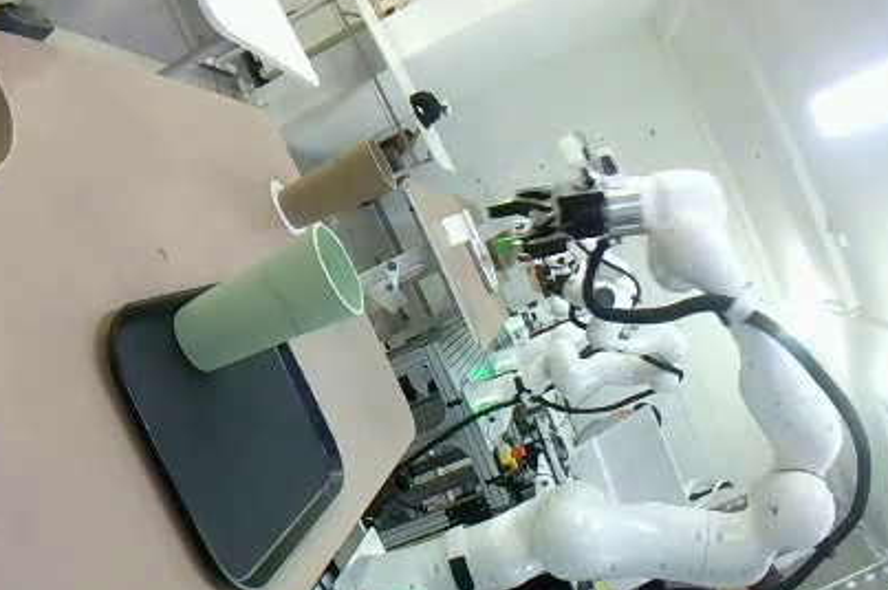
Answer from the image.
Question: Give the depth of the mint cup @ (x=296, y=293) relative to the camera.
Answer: 64.8 centimeters

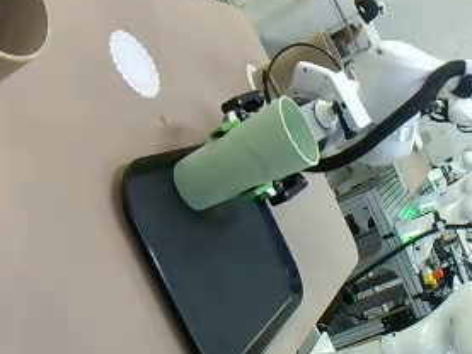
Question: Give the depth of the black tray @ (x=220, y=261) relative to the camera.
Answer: 74.0 centimeters

